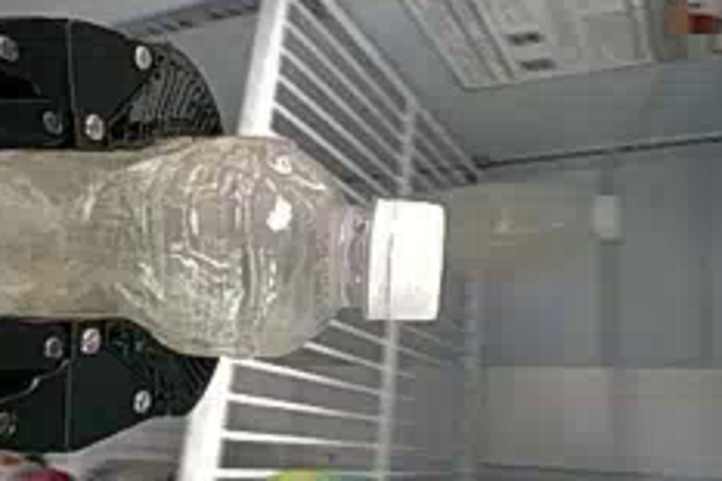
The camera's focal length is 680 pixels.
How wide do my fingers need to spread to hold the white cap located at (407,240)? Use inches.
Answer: ~0.7 in.
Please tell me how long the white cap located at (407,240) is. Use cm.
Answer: ~2.7 cm.
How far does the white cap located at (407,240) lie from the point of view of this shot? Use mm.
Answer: ~159 mm.
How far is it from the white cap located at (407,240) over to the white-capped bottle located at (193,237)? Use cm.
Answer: ~4.8 cm.
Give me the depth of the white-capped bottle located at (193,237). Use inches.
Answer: ~5.6 in.
